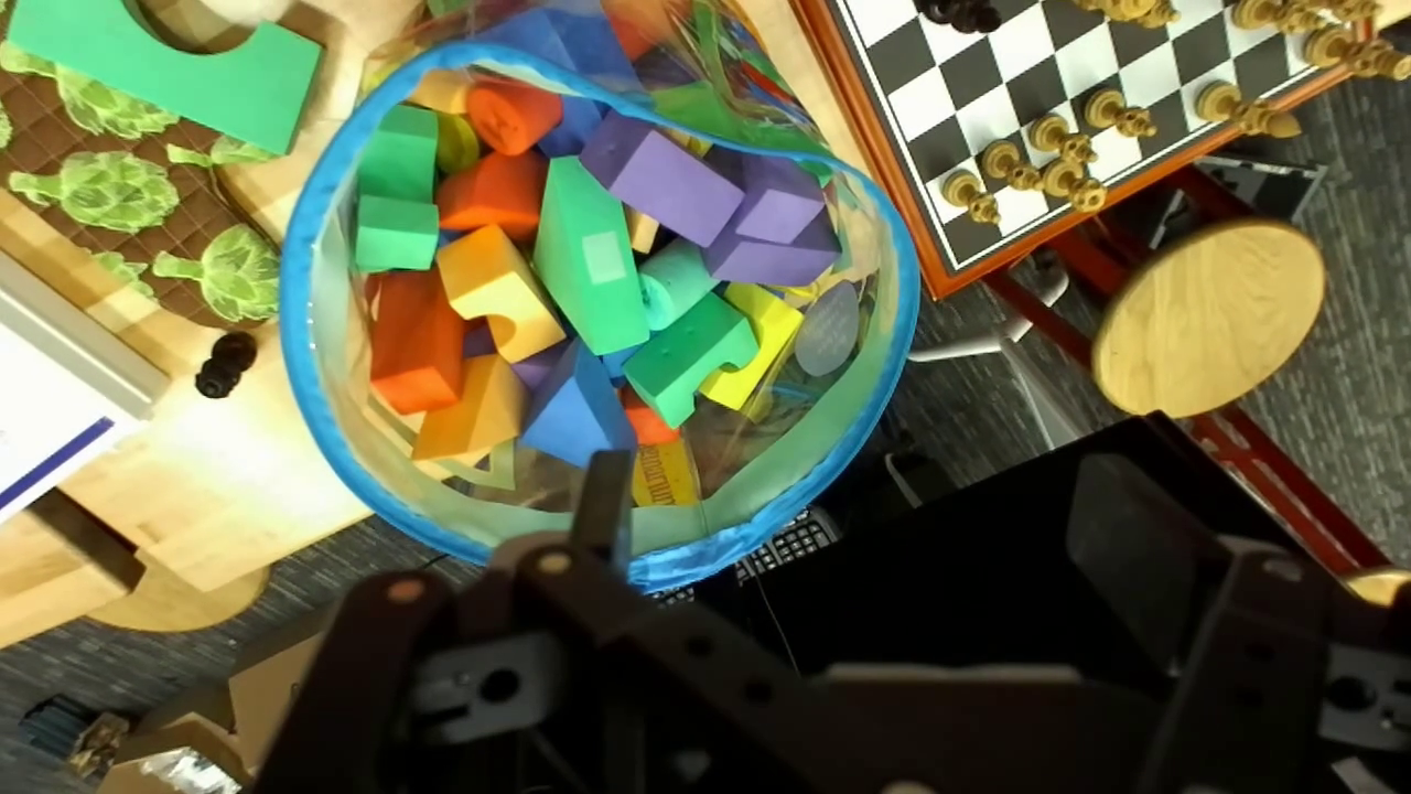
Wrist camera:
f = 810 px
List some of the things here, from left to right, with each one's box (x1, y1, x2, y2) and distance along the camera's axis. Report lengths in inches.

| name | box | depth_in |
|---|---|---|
| artichoke print placemat | [0, 40, 279, 328] | 21.4 |
| green foam block | [8, 0, 323, 153] | 19.6 |
| black chess piece | [195, 332, 257, 399] | 24.2 |
| green foam block | [354, 195, 439, 273] | 15.2 |
| green foam block | [358, 105, 439, 203] | 16.1 |
| orange foam block | [370, 270, 466, 415] | 17.2 |
| yellow foam block | [411, 354, 528, 464] | 17.9 |
| yellow foam block | [437, 225, 566, 362] | 16.4 |
| orange foam block | [437, 151, 548, 243] | 16.3 |
| orange foam block | [466, 82, 563, 155] | 15.5 |
| green foam block | [532, 157, 649, 355] | 16.6 |
| purple foam block | [580, 111, 743, 246] | 15.2 |
| green foam block | [624, 293, 758, 428] | 18.6 |
| yellow foam block | [632, 438, 700, 506] | 20.6 |
| yellow foam block | [699, 282, 803, 410] | 19.6 |
| purple foam block | [704, 212, 841, 287] | 17.6 |
| purple foam block | [706, 146, 825, 243] | 16.4 |
| chess board | [818, 0, 1332, 279] | 23.1 |
| gold chess piece | [941, 171, 1000, 225] | 24.4 |
| round wooden stool | [1091, 219, 1325, 418] | 44.8 |

